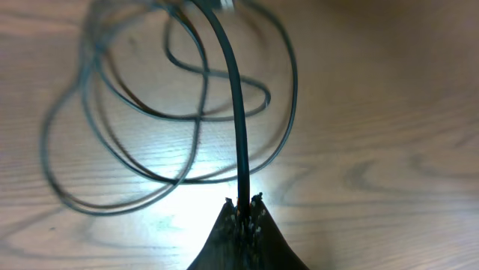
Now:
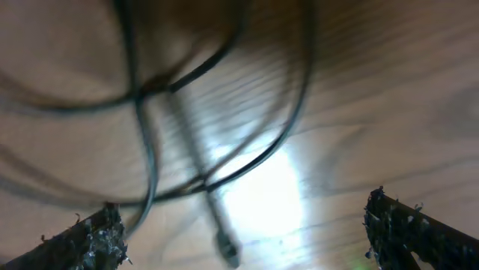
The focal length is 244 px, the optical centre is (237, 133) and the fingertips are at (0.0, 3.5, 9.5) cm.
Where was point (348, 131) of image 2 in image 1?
[300, 170]
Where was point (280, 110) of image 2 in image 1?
[268, 148]
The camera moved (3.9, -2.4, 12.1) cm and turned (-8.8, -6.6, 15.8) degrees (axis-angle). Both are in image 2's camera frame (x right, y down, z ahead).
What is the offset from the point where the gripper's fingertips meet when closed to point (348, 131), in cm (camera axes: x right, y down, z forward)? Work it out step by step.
Same point in image 1: (300, 170)
Lens distortion: small
Without the rotation = (300, 170) rotated by (8.8, 6.6, -15.8) degrees = (333, 110)
Disparity in y = 110 − 131 = -21 px
Pixels from centre = 110 − 133 = -23 px
Depth = (focal length × move down − pixels from centre × move ahead) / disparity = (244 × (-2.4) − (-23) × 12.1) / (-21) = (-585.6 − (-278.3)) / (-21) = -307.3 / (-21) = 14.6 cm
Right of the camera = (x − centre x) × depth / focal length = (348 − 237) × 14.6 / 244 = 6.6 cm
Down from the camera = (y − centre y) × depth / focal length = (131 − 133) × 14.6 / 244 = -0.1 cm
From the fingertips = (right, down, depth) − fingertips = (6.6, -0.1, 14.6) − (0.0, 3.5, 9.5) = (6.6, -3.6, 5.1) cm
Between the fingers? no
